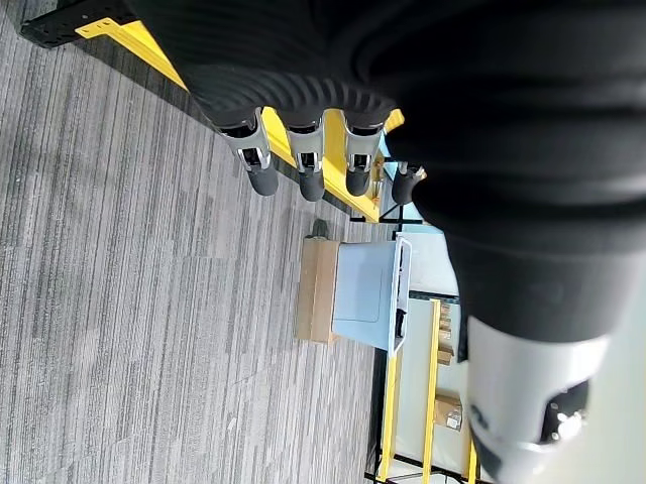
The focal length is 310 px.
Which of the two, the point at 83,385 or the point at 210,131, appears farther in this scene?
the point at 210,131

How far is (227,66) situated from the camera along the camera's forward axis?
0.245 feet

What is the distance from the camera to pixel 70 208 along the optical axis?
1.710 feet

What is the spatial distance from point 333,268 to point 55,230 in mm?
817

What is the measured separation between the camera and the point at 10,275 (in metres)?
0.46

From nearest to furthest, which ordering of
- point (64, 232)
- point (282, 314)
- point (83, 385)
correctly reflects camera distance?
1. point (64, 232)
2. point (83, 385)
3. point (282, 314)

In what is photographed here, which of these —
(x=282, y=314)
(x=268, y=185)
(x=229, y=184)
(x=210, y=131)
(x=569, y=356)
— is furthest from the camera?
(x=282, y=314)

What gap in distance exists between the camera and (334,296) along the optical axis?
1201mm

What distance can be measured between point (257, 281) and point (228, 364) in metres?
0.26

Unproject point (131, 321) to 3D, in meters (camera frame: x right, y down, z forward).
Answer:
(-0.402, 0.124, 0.643)

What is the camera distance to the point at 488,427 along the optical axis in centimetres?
8.3

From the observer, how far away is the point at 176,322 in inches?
29.11

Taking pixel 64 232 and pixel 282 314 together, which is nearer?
pixel 64 232

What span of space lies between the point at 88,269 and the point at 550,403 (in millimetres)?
681

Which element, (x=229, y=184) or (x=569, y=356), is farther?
(x=229, y=184)

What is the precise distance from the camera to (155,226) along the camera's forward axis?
25.95 inches

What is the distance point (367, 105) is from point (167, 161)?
2.244ft

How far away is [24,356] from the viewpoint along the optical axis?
1.613 feet

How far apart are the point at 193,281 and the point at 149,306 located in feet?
0.38

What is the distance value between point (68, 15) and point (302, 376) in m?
1.29

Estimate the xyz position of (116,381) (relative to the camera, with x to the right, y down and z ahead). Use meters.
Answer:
(-0.425, 0.242, 0.631)

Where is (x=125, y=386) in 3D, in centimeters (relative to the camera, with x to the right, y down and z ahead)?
(-41.9, 26.0, 65.0)

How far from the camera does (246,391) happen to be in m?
1.02
